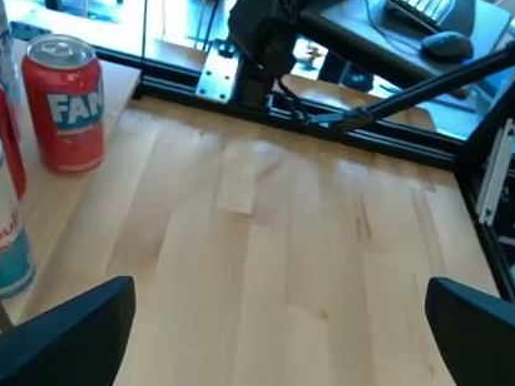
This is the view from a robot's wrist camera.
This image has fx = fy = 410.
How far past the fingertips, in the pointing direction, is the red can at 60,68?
Around 25.5cm
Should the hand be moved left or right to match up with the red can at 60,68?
Left
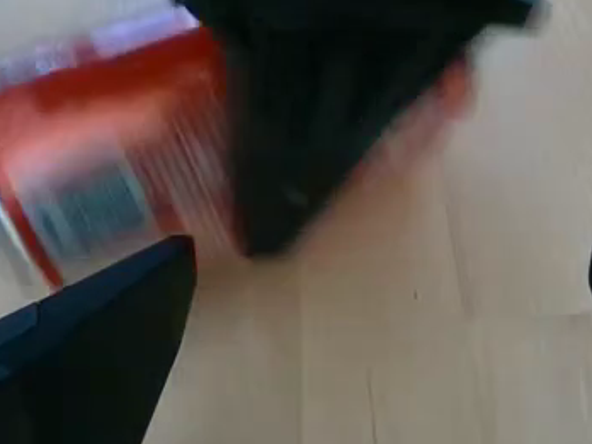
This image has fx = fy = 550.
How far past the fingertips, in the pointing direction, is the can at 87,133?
Around 2.7cm
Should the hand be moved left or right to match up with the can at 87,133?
Left
